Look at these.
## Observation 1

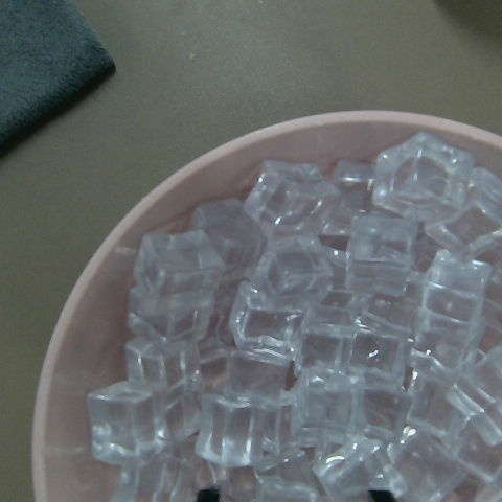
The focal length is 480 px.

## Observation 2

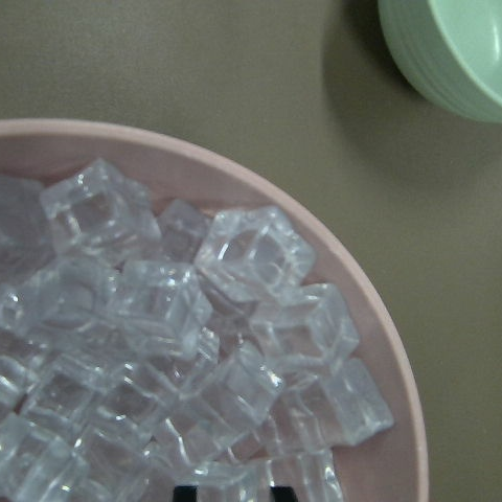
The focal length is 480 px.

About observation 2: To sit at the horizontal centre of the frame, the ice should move right.
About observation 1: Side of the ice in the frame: right.
